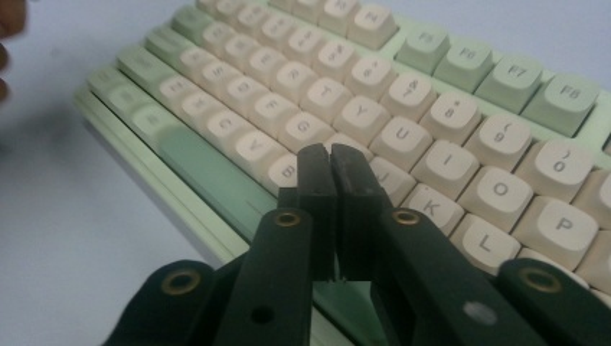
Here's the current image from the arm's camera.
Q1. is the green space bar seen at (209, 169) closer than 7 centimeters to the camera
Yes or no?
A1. no

